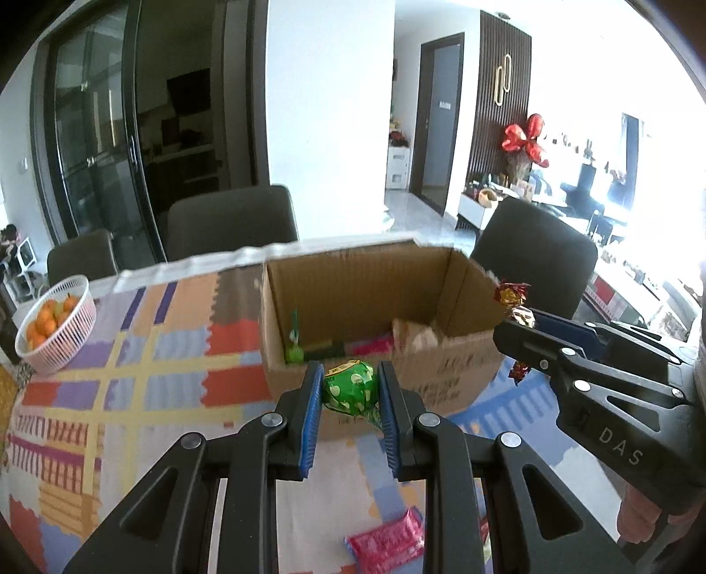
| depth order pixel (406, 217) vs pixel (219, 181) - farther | pixel (406, 217) |
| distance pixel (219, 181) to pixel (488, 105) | 2.28 m |
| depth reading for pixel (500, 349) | 0.13 m |
